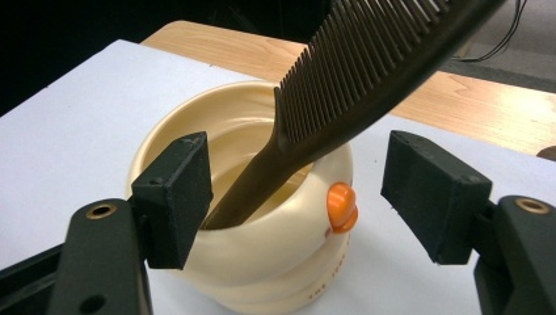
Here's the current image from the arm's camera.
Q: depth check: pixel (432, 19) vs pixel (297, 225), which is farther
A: pixel (297, 225)
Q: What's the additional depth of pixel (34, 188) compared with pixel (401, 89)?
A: approximately 0.194 m
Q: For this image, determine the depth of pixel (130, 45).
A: approximately 0.410 m
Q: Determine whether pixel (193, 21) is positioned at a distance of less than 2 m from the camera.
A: yes
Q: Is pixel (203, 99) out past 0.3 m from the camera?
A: no
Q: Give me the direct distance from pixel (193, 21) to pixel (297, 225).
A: approximately 1.340 m
